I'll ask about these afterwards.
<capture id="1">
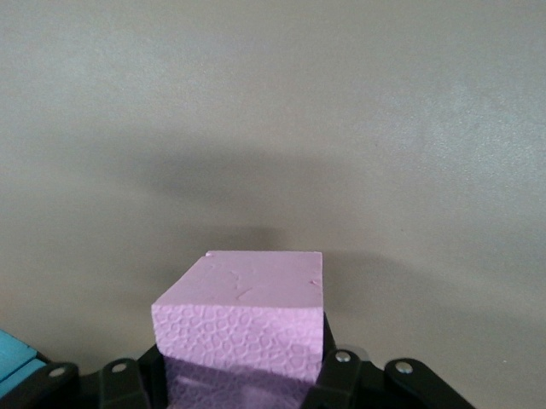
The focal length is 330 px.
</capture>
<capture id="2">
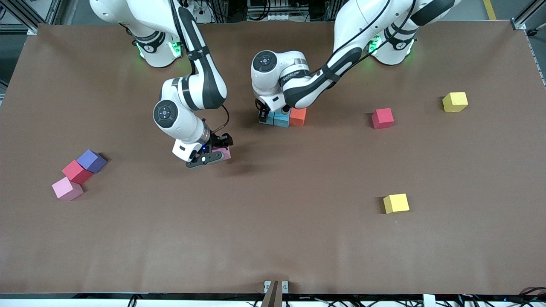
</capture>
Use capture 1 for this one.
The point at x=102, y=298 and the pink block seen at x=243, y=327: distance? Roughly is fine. 21 centimetres
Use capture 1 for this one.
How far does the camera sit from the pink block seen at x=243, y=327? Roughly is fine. 11 centimetres
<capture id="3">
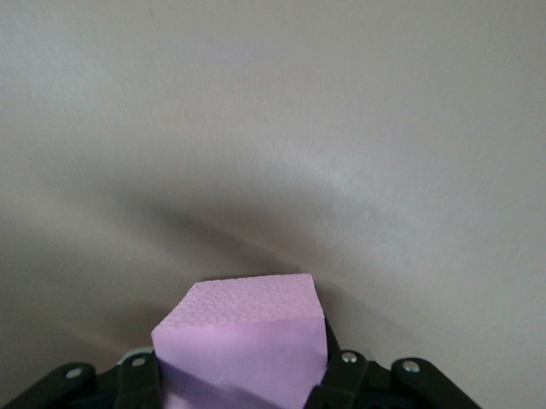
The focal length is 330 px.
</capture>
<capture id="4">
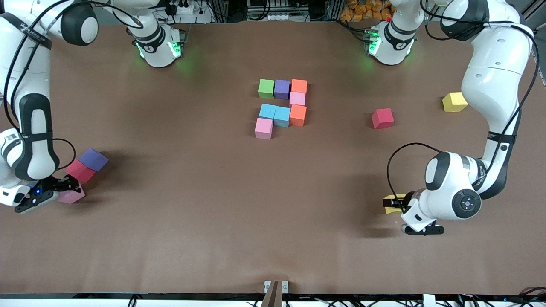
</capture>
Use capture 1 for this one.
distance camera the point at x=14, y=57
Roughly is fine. 25 centimetres
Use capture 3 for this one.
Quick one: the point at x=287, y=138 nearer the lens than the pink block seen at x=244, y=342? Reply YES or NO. NO
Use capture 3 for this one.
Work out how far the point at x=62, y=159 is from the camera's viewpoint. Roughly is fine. 19 centimetres
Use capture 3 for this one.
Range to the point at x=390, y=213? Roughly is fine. 18 centimetres
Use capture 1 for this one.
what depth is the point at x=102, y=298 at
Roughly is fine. 27 centimetres
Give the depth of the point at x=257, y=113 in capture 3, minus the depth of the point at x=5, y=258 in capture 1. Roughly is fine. -10 centimetres
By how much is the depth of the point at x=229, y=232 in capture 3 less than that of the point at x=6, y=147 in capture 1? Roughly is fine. 8 centimetres
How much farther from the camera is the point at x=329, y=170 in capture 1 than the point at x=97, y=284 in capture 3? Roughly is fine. 3 centimetres
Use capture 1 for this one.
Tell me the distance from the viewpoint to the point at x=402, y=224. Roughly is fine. 21 centimetres
